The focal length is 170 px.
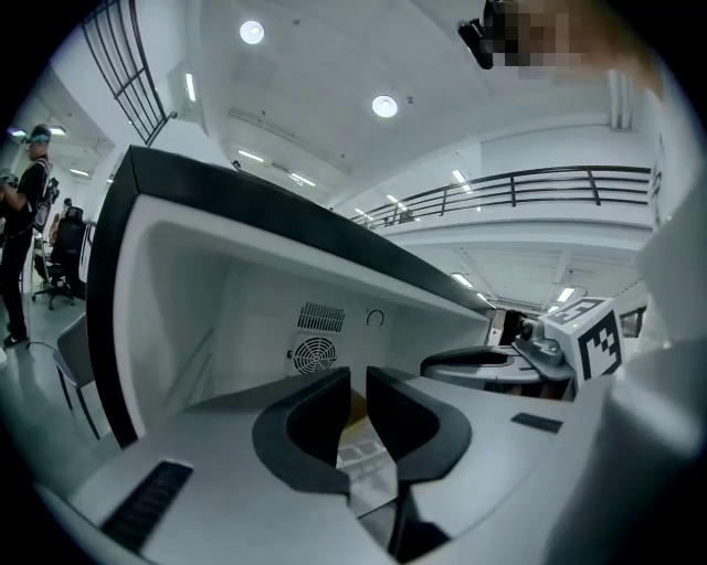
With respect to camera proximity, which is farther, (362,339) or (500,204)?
(500,204)

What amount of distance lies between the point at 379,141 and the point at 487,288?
5.100 m

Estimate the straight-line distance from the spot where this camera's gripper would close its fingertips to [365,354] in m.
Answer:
0.274

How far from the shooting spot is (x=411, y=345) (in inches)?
12.94

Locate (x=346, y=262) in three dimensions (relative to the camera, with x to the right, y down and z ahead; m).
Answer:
(-0.005, -0.012, 0.085)

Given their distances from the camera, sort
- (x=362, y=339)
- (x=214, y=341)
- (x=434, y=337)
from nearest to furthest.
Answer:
(x=214, y=341) < (x=434, y=337) < (x=362, y=339)

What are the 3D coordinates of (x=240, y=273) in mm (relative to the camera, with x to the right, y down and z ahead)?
(-177, -18, 225)

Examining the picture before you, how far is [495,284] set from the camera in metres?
3.644

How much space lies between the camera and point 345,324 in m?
0.330

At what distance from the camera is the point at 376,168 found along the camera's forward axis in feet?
14.593

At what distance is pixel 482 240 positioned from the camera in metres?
2.034

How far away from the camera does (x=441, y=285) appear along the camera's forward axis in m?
0.130

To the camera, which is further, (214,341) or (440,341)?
(440,341)

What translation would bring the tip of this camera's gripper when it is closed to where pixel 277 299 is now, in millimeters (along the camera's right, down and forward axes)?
(-137, -29, 151)

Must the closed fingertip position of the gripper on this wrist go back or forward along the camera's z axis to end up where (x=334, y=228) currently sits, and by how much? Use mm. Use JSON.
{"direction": "back", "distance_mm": 31}

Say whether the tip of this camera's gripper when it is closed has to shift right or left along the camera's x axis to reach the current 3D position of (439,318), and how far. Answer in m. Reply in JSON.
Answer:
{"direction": "right", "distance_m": 0.147}

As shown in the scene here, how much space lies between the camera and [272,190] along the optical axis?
6.3 centimetres

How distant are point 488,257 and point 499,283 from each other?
147.9 cm

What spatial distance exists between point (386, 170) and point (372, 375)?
17.611 feet

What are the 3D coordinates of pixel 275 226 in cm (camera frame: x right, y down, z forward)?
(-3.5, -2.5, 6.6)

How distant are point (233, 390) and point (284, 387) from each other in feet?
0.892

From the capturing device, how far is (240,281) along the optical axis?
0.228 metres

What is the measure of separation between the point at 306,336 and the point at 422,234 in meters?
3.114

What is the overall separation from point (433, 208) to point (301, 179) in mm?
5191

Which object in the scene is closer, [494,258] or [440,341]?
[440,341]

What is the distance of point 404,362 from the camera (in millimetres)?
330

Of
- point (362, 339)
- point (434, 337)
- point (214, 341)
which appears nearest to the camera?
point (214, 341)
